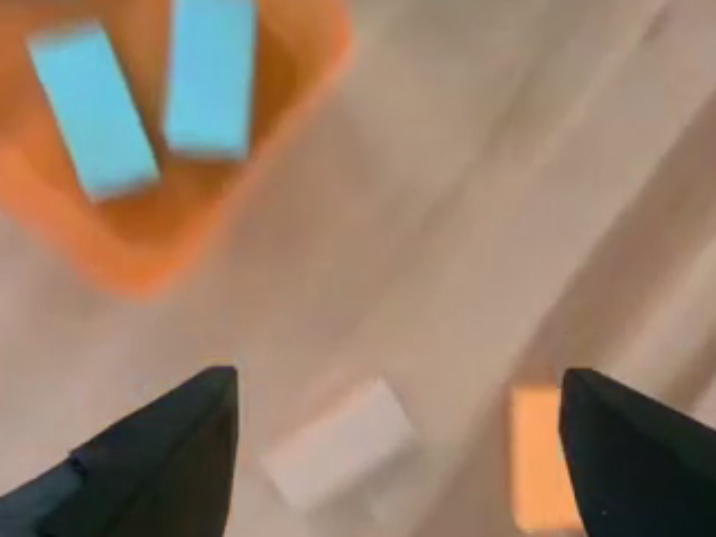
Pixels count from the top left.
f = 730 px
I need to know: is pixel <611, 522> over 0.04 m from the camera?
yes
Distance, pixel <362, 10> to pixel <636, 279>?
Around 0.172 m, point to point.
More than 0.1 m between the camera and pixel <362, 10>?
yes
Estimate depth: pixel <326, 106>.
Estimated at 0.310 m.
